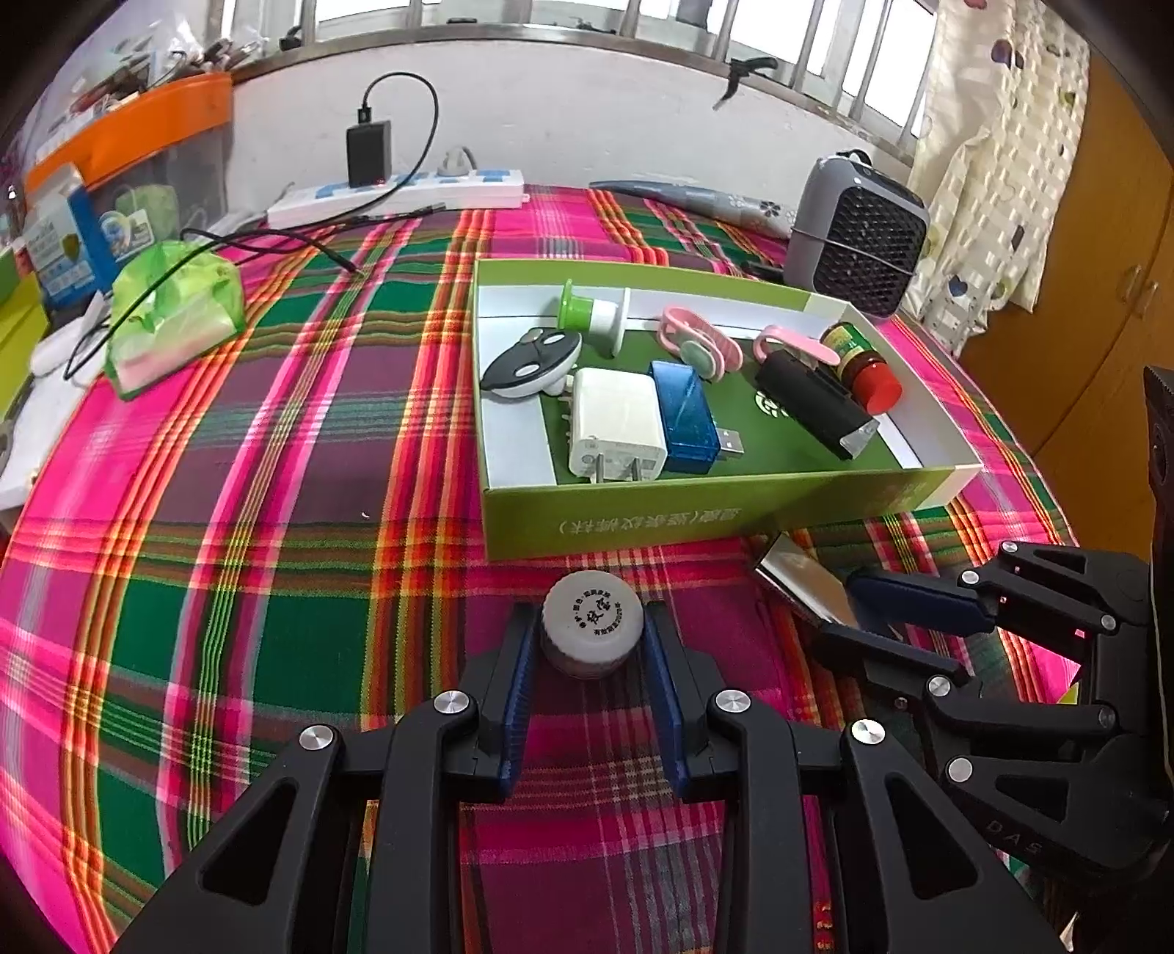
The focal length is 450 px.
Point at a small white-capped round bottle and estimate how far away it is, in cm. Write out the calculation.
Location: (593, 621)
Endpoints: (592, 570), (592, 677)
Apparent size = 677 - 570 = 107 px
Physical size ~ 2.9 cm
Distance = focal length * physical size / apparent size = 450 * 2.9 / 107 = 12.2 cm
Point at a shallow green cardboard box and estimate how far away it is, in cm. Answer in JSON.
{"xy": [661, 525], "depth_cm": 13.7}
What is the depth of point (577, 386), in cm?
16.3
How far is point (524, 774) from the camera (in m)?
0.101
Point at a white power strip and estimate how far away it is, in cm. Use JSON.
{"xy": [397, 195], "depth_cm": 31.3}
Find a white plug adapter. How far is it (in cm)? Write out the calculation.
Location: (617, 434)
Endpoints: (570, 425), (662, 427)
Apparent size = sqrt((662 - 570)**2 + (427 - 425)**2) = 92 px
Physical size ~ 3.2 cm
Distance = focal length * physical size / apparent size = 450 * 3.2 / 92 = 15.7 cm
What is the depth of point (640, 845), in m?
0.092
